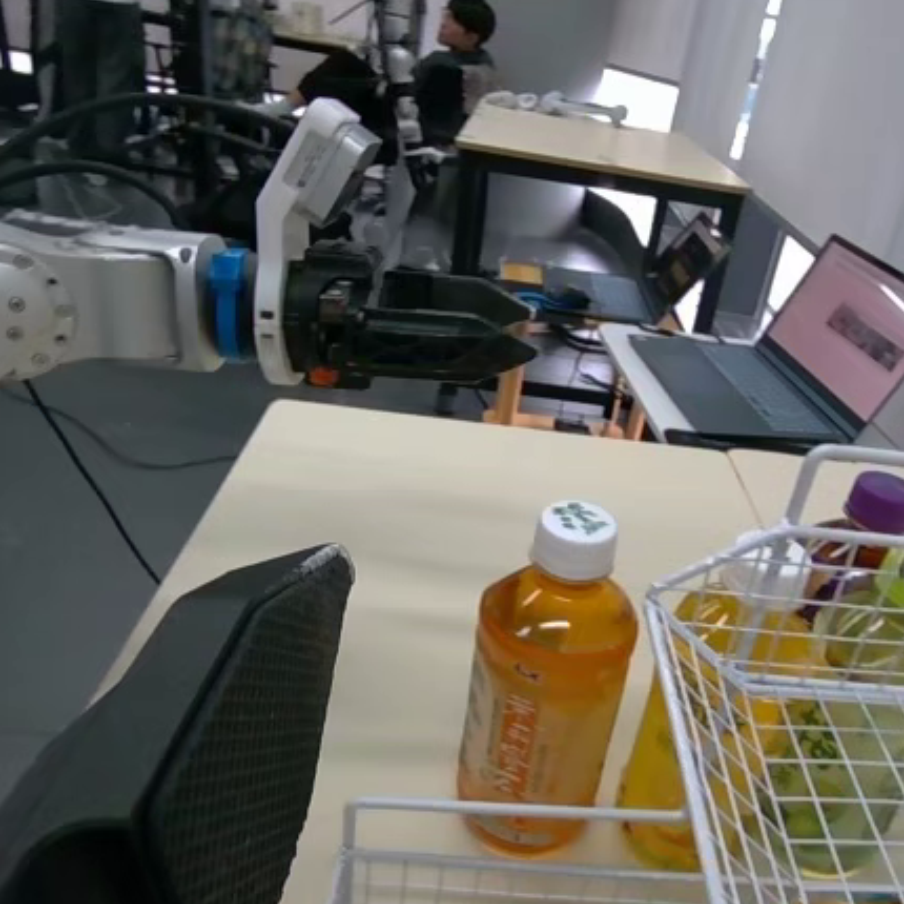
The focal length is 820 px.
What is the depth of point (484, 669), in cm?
34.0
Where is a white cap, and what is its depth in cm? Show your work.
Pixel: (574, 543)
Edges: (536, 533), (614, 549)
Span in pixels = sqrt((614 - 536)**2 + (549 - 533)**2) = 80 px
Physical span ~ 3.1 cm
Depth = focal length * physical span / span in pixels = 820 * 3.1 / 80 = 31.8 cm
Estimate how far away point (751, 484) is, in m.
0.704
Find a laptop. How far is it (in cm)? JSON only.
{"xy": [858, 322], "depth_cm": 106.8}
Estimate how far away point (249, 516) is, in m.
0.559
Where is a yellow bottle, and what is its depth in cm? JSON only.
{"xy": [781, 652], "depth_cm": 31.6}
